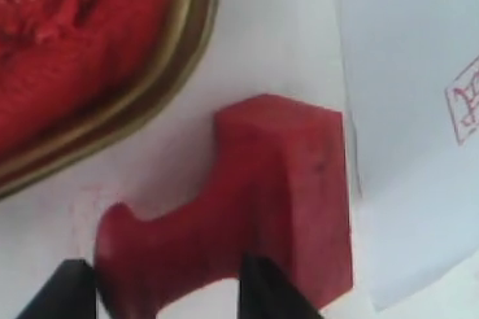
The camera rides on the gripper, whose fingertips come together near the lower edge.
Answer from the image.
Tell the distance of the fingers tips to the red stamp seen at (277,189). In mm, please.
Looks like 30 mm.

